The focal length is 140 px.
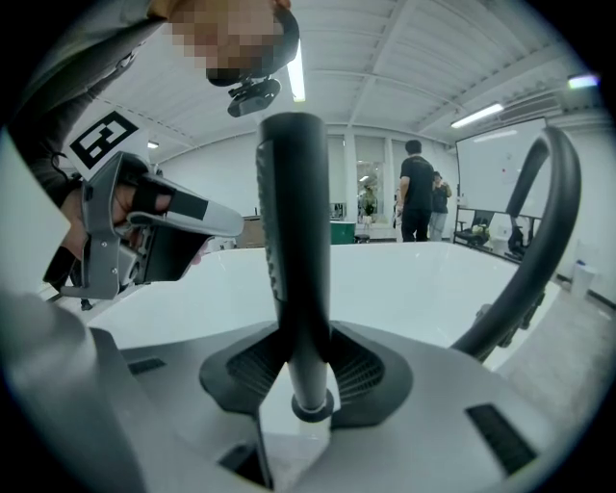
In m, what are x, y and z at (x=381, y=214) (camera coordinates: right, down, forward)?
(1.732, -0.836, 3.285)

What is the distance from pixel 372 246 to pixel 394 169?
3254mm

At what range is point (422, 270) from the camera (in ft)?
2.287

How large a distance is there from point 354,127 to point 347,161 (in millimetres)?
839

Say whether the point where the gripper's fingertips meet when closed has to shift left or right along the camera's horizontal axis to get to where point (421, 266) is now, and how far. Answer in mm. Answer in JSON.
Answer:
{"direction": "right", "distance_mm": 626}

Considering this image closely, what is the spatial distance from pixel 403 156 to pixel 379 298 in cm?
370.6

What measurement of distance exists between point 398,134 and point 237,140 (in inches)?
147.07

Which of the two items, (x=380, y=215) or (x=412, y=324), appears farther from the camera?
(x=380, y=215)

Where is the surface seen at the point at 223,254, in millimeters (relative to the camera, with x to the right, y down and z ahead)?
(-477, 34, 732)

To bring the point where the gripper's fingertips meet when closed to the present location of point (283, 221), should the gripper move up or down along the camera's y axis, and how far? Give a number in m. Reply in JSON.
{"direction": "up", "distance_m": 0.065}

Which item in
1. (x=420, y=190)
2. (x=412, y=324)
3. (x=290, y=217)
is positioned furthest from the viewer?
(x=420, y=190)

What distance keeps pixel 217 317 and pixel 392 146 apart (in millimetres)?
4212

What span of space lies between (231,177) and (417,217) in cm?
357.9

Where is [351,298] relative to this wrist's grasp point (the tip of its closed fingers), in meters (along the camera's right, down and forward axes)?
(0.225, 0.209, 0.625)

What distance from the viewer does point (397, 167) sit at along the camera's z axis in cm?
285.0

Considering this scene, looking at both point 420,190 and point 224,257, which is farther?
point 420,190

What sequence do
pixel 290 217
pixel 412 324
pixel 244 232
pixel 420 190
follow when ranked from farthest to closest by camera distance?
pixel 244 232
pixel 420 190
pixel 412 324
pixel 290 217

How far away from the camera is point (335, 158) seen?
2933 mm

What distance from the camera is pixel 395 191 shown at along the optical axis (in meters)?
2.928

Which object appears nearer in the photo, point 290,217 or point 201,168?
point 290,217

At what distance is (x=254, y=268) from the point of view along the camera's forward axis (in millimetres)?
727

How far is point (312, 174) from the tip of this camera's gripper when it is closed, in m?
0.098

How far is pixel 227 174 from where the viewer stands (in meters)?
2.843

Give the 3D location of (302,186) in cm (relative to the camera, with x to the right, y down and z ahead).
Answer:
(-0.3, -2.8, 6.2)

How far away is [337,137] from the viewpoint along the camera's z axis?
2.787m

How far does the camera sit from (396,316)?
0.718 m

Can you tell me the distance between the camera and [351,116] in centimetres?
218.6
